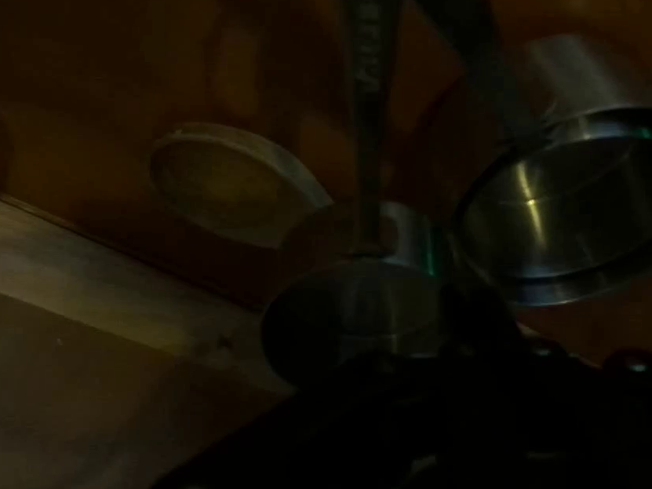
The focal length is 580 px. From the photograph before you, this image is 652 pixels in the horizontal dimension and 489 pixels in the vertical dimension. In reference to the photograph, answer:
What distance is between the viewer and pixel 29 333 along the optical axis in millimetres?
255

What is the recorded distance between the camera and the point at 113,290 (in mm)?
281

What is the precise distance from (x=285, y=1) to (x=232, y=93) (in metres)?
0.042

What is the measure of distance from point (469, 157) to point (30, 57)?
159mm

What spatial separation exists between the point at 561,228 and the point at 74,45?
183mm

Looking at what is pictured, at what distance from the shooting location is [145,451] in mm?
259

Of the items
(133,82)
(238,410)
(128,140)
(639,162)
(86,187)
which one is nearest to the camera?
(639,162)

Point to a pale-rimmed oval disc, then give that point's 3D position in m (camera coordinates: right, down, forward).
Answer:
(232, 187), at (-0.038, -0.023, 0.239)

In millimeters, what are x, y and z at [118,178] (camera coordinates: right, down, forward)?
(-88, -28, 255)

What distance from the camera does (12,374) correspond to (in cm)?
24.6

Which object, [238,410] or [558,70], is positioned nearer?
[558,70]

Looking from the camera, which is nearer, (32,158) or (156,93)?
(156,93)

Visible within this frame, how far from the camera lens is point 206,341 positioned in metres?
0.294

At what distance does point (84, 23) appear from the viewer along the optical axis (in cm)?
20.0

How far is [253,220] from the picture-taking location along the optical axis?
0.250 meters

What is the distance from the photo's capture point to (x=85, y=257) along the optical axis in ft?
0.924

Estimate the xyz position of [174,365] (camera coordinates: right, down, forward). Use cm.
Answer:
(-7.2, 5.8, 28.1)

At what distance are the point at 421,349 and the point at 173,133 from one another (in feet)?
0.395
